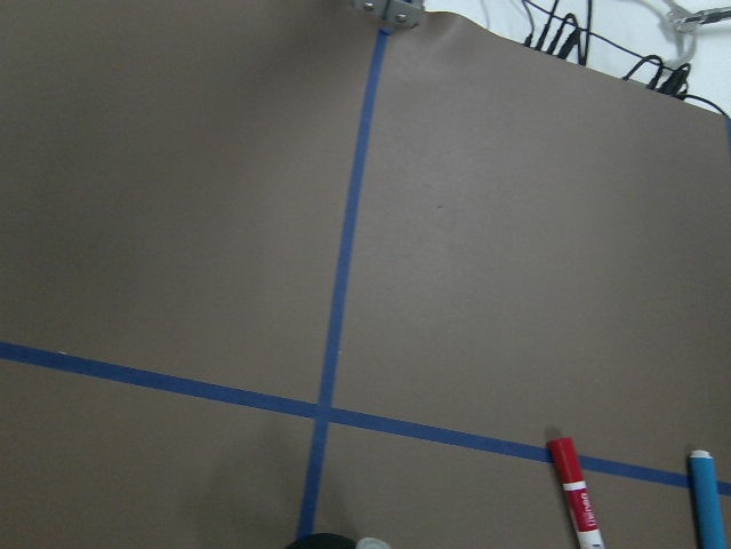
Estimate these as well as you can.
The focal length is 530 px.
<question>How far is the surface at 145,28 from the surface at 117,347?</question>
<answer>distance from the surface at 145,28 to the surface at 117,347 is roughly 25.6 cm</answer>
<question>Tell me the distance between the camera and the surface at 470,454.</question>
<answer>The surface at 470,454 sits 38.0 cm from the camera.</answer>
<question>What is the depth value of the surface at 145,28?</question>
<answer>Looking through the camera, the surface at 145,28 is about 42.2 cm away.</answer>
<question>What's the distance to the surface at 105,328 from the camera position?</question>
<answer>The surface at 105,328 sits 35.0 cm from the camera.</answer>
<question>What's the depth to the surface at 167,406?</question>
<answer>From where the picture was taken, the surface at 167,406 is about 34.4 cm away.</answer>
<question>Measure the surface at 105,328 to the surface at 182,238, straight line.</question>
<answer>The Euclidean distance from the surface at 105,328 to the surface at 182,238 measures 7.9 cm.</answer>
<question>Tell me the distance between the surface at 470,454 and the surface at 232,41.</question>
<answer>In the real scene, the surface at 470,454 and the surface at 232,41 are separated by 37.4 cm, point to point.</answer>
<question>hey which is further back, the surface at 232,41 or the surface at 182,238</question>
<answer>Ranking the surface at 232,41 and the surface at 182,238 by depth, the farther comes out as the surface at 232,41.</answer>
